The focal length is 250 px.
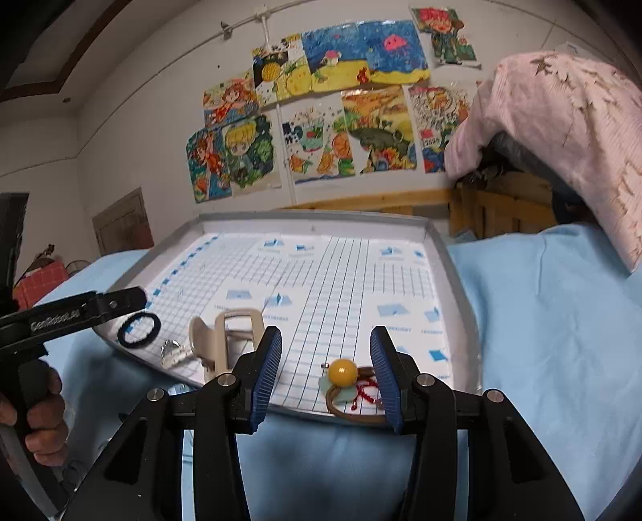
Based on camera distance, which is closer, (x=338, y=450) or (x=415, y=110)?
(x=338, y=450)

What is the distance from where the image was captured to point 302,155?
0.953 metres

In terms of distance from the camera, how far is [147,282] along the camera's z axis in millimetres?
260

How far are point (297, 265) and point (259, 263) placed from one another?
4.7cm

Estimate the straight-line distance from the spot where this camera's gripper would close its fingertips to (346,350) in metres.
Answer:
0.053

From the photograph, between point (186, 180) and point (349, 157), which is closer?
point (349, 157)

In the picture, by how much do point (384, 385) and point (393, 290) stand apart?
0.148 meters

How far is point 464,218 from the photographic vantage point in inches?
32.39

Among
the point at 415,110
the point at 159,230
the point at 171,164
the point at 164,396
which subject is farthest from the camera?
the point at 159,230

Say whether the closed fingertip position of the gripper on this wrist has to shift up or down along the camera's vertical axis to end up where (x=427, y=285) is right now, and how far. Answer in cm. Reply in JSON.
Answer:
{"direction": "up", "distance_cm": 2.1}

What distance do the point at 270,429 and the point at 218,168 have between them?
1.192 meters

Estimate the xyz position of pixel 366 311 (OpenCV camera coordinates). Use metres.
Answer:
(0.037, 0.035, 0.207)

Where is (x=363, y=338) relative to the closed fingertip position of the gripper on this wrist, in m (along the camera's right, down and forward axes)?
(0.029, 0.016, 0.054)

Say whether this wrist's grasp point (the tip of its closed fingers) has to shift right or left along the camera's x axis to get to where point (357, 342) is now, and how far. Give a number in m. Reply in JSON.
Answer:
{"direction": "right", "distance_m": 0.025}

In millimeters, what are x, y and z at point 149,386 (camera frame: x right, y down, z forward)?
(-148, 98, 155)

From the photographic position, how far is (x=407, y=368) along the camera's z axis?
84mm

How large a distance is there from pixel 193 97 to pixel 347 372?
1.425m

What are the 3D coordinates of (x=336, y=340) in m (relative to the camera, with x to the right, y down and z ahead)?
(0.010, 0.053, 0.183)

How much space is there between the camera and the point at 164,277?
10.44 inches

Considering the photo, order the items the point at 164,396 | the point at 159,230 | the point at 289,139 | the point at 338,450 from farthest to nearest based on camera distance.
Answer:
the point at 159,230
the point at 289,139
the point at 338,450
the point at 164,396

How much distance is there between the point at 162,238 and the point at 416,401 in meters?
1.613

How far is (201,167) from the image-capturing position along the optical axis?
1064mm

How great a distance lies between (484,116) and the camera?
0.352 metres

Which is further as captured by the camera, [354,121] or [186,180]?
[186,180]

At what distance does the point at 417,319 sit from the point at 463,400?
133 millimetres

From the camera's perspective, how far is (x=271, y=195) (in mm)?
1046

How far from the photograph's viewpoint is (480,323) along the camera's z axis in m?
0.164
